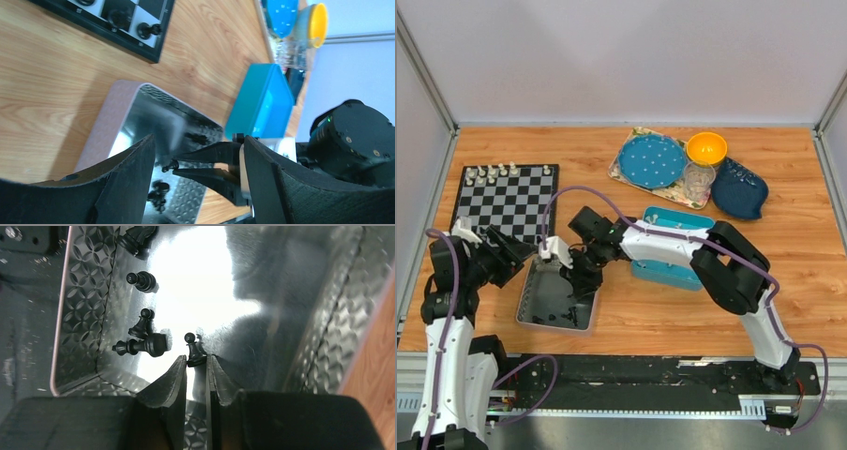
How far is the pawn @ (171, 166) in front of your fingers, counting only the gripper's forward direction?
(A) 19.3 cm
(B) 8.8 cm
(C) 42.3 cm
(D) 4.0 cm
(D)
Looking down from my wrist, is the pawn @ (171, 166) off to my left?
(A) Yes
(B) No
(A)
